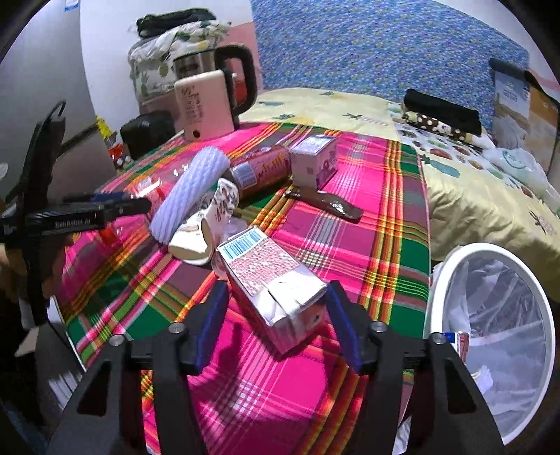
Query: What distance separates the carton at pixel (277,284) from the camera, in inches?
Result: 4.6 inches
Query: How far away does the surface at (376,122) sit from the point where this was shot, in inches?
Result: 29.4 inches
Query: Given the surface at (414,261) and the surface at (275,78), return the one closer to the camera.
Result: The surface at (414,261)
Query: At what distance from the camera does the surface at (277,104) appear, in inches?
Result: 38.2 inches
Query: How much further away from here is the surface at (148,154) than the surface at (238,300), in inches?
Result: 10.9 inches
